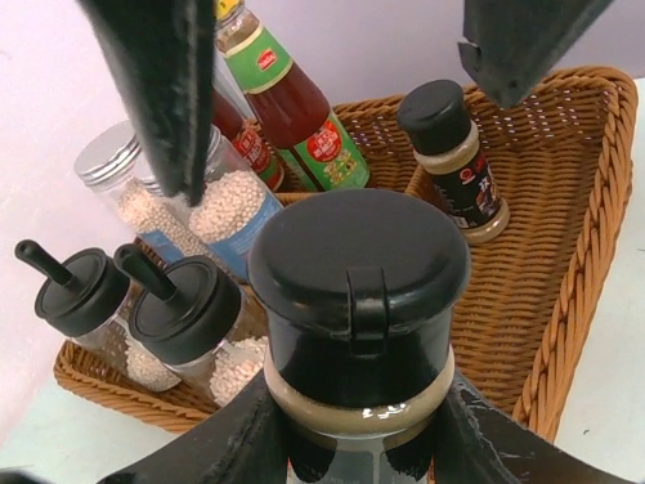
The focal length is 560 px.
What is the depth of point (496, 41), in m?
0.10
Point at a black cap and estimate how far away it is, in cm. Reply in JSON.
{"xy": [361, 252], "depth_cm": 9.5}
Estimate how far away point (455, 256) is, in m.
0.10
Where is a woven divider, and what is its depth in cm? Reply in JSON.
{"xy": [558, 139], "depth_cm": 38.9}
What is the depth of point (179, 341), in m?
0.30
